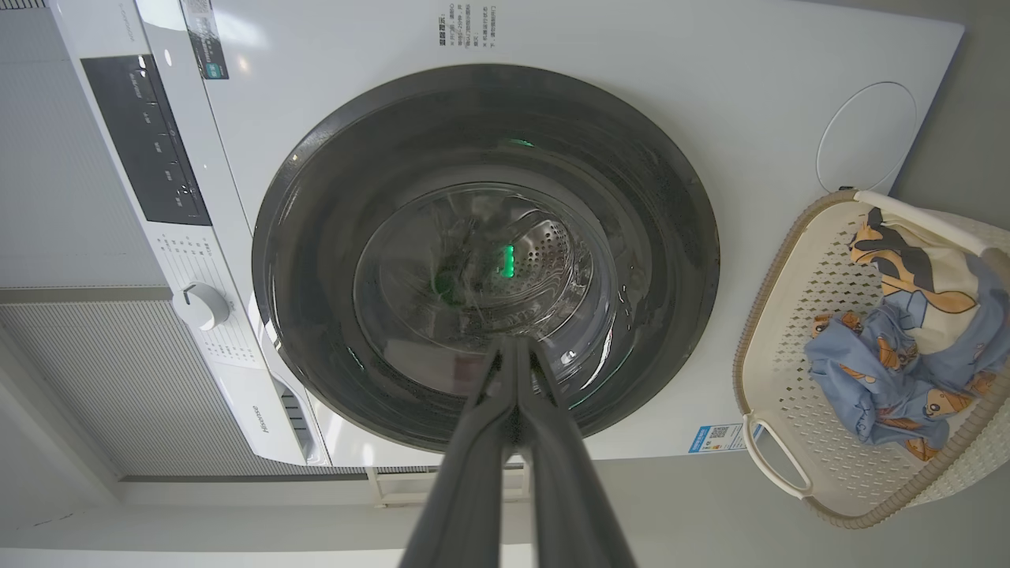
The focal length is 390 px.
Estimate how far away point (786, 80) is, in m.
0.33
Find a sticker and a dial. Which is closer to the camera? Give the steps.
Sticker: pixel (201, 20), depth ≈ 28.7 cm
Dial: pixel (201, 308), depth ≈ 41.5 cm
Comparison: 28.7 < 41.5
Answer: sticker
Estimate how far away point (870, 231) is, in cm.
33.7
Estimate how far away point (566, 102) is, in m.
0.29
